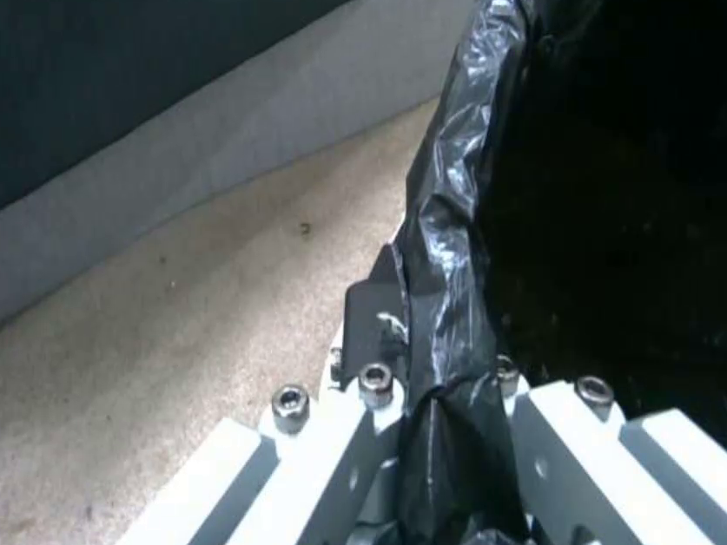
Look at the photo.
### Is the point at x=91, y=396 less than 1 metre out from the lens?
yes

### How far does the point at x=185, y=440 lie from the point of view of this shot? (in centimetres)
It's roughly 44.8 centimetres from the lens.

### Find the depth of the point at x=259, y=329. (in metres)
Maybe 0.504 metres.

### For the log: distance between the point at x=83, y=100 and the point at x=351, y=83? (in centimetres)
Approximately 34.2 centimetres.

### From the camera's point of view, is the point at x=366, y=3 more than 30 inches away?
no

